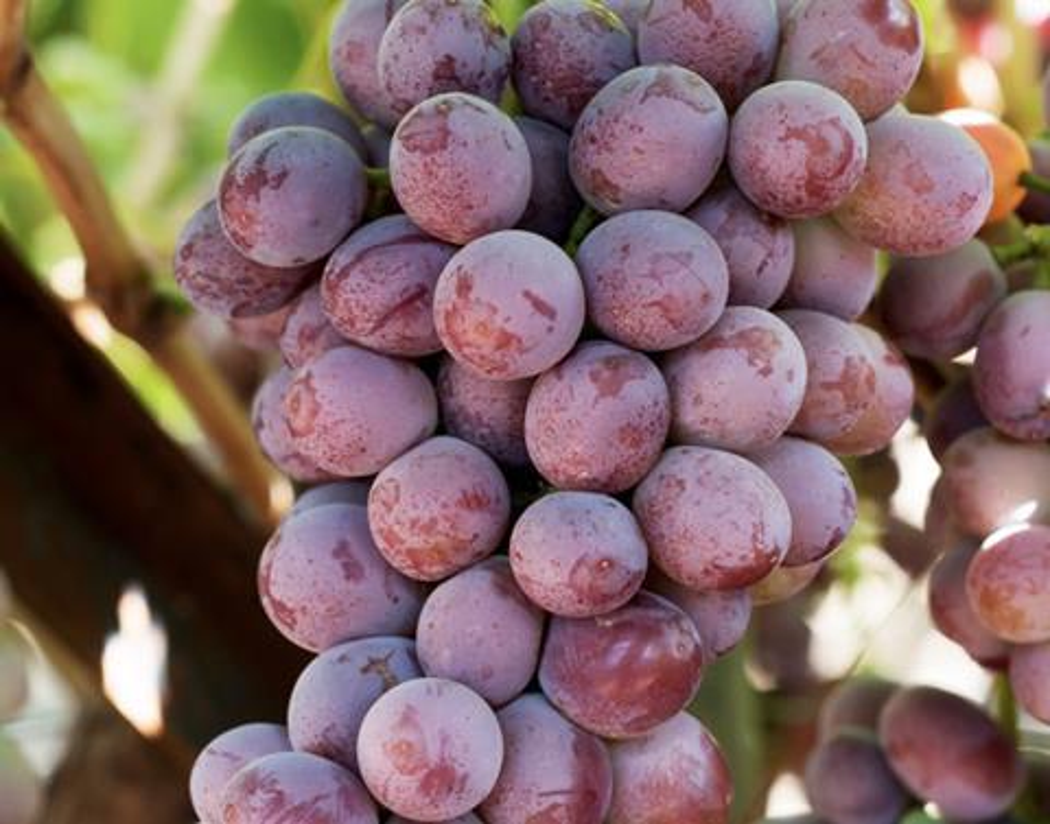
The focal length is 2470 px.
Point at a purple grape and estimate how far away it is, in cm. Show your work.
Position in the image: (333, 582)
Edge pixels: (267, 545), (414, 626)
Size in pixels = sqrt((414 - 267)^2 + (626 - 545)^2) = 168 px
Real size ≈ 2.4 cm
Distance = focal length * real size / size in pixels = 2470 * 2.4 / 168 = 35.3 cm
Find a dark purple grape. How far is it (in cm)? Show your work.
Position in the image: (622, 667)
Edge pixels: (543, 687), (703, 648)
Size in pixels = sqrt((703 - 543)^2 + (687 - 648)^2) = 165 px
Real size ≈ 2.2 cm
Distance = focal length * real size / size in pixels = 2470 * 2.2 / 165 = 32.9 cm
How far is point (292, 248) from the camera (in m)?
0.356
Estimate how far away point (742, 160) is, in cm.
35.0
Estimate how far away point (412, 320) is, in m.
0.348
